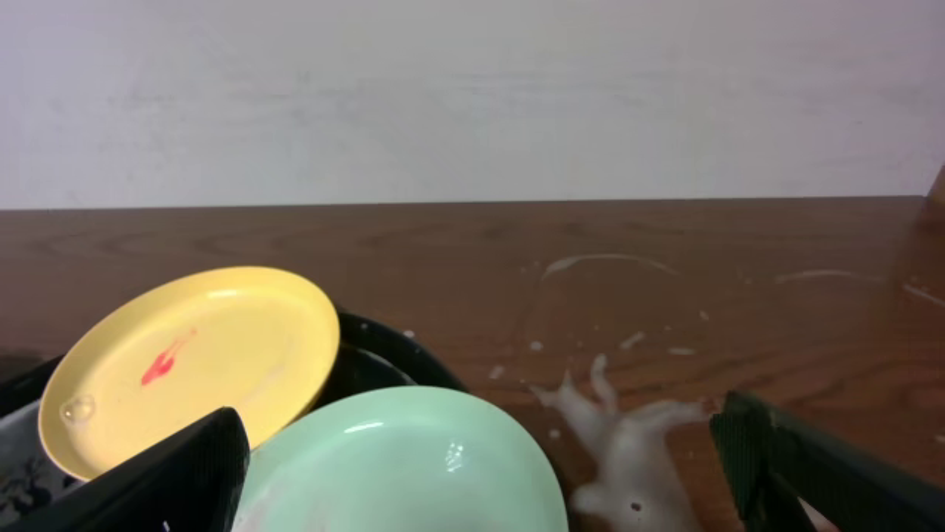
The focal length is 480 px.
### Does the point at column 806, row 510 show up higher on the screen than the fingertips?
No

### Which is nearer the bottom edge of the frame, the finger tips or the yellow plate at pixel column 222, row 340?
The finger tips

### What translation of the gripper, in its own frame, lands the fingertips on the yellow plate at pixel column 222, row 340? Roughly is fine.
Left 7 inches, down 5 inches, forward 9 inches

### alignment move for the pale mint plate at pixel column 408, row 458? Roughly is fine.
Left 1 inch; down 6 inches

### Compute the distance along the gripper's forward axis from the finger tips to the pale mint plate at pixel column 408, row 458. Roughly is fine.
5 inches

